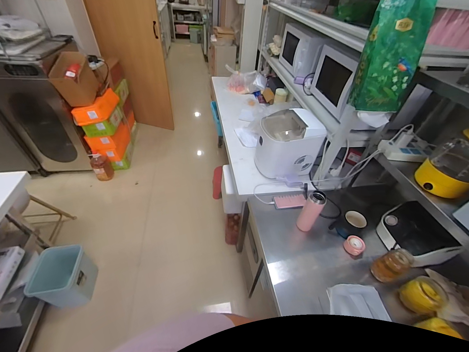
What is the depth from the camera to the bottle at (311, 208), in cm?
83.8
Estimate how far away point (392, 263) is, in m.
0.678
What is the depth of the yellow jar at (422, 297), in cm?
66.4
